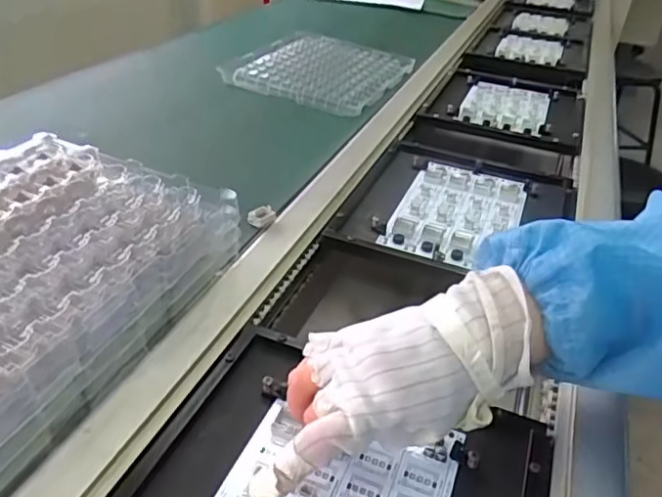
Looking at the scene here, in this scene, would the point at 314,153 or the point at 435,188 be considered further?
the point at 314,153

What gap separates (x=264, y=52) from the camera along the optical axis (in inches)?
38.35

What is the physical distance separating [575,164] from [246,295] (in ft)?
1.76

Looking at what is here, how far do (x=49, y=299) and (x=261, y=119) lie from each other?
57.8 cm

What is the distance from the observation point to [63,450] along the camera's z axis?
347mm

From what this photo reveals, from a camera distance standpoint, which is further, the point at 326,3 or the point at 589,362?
the point at 326,3

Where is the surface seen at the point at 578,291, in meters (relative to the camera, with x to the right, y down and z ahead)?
(0.132, 0.023, 0.307)

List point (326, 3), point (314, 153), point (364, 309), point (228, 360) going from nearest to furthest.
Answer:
point (228, 360) < point (364, 309) < point (314, 153) < point (326, 3)

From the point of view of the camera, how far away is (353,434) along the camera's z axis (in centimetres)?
30.2

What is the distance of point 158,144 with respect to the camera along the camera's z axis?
961mm

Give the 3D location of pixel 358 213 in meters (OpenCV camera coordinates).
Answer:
(0.029, -0.036, 0.602)

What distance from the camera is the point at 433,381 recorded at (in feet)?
1.02

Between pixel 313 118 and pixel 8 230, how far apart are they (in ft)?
1.70

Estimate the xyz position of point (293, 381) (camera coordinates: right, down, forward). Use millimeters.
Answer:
(-22, 77, 336)

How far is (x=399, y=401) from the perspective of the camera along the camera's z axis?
307 mm

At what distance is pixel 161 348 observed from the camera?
1.388 ft

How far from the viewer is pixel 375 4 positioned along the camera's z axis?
146.4 centimetres

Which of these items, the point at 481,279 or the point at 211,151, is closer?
the point at 481,279

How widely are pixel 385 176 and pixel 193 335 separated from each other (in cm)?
33.5

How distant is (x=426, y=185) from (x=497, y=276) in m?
0.35

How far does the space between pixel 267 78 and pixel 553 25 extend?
37.20 inches

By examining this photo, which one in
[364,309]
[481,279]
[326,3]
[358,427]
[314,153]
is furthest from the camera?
[326,3]

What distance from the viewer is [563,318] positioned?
311mm
